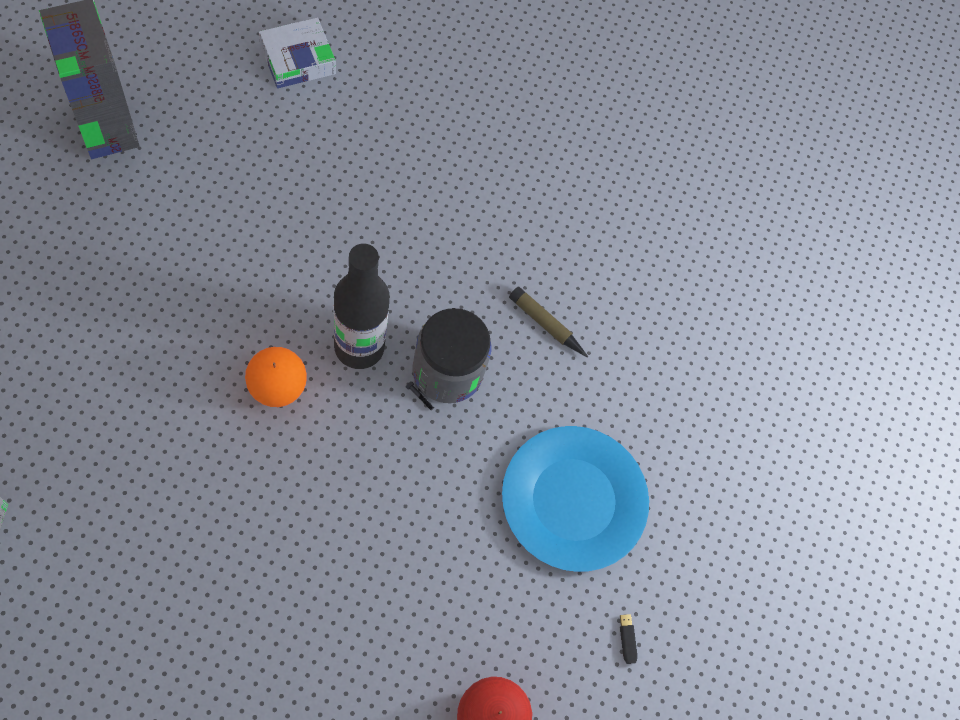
Operator: Is the box at pixel x=89, y=77 more than 190 centimetres from where the picture was taken?
Robot: No
Operator: Checking: how far is the marker at pixel x=545, y=320 from my camera right now? (in cm) A rough figure will do. Say it as you would aloud.
Robot: One hundred thirty-three centimetres
Operator: The bottle at pixel x=361, y=310 from the spot at pixel x=102, y=321, distance? (in cm) A rough figure will do. Say it as you would aloud.
Robot: Thirty-four centimetres
Operator: What depth does the camera see the bottle at pixel x=361, y=310 at? (in cm) A rough figure will do. Say it as you would aloud.
Robot: One hundred sixteen centimetres
